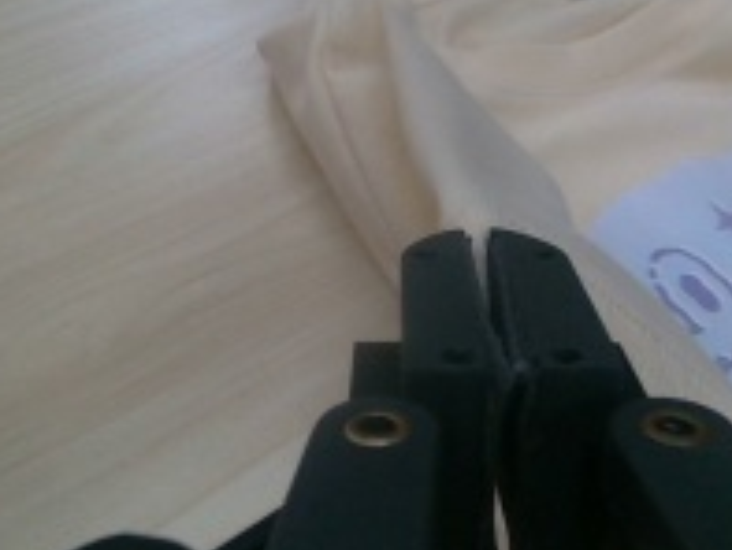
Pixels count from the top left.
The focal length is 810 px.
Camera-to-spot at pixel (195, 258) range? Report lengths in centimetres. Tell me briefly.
Somewhere near 23.3cm.
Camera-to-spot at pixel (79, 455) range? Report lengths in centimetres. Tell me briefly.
Somewhere near 20.0cm.
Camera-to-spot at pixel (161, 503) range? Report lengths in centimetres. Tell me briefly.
Somewhere near 19.4cm.
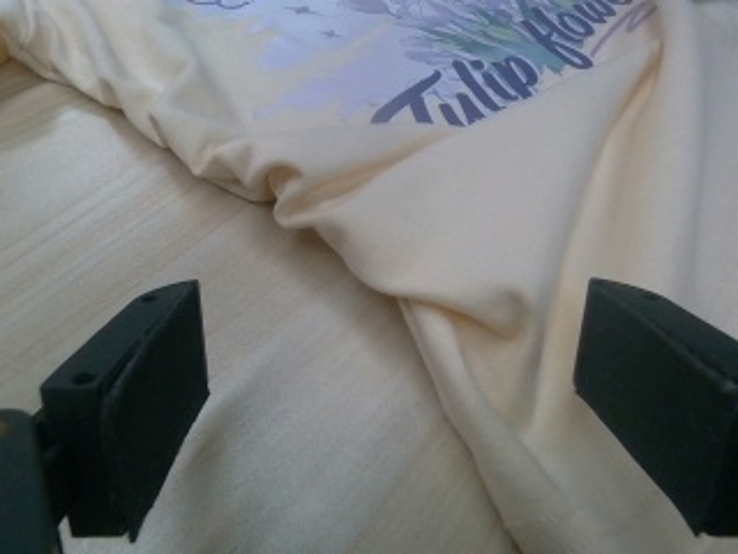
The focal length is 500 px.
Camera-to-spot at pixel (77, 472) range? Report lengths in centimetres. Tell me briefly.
Somewhere near 6.3cm.
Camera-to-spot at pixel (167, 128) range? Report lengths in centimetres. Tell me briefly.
Somewhere near 15.6cm.
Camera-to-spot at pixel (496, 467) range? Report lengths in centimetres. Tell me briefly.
Somewhere near 11.2cm.
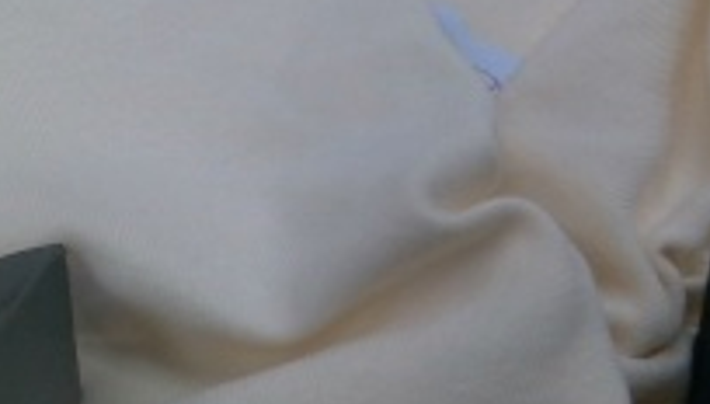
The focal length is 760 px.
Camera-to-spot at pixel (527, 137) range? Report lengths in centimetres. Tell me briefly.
Somewhere near 9.4cm.
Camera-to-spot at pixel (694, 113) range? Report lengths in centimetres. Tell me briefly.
Somewhere near 11.0cm.
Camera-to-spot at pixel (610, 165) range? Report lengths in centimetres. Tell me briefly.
Somewhere near 9.3cm.
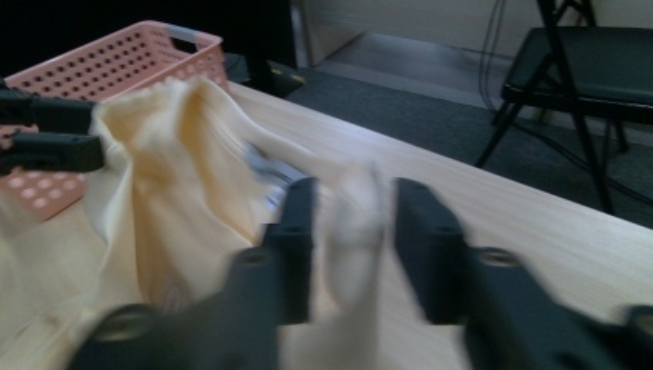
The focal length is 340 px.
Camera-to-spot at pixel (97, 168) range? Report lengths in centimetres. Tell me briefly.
Somewhere near 19.4cm.
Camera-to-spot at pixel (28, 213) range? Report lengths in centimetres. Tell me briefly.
Somewhere near 36.3cm.
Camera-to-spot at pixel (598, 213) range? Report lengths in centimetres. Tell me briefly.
Somewhere near 26.1cm.
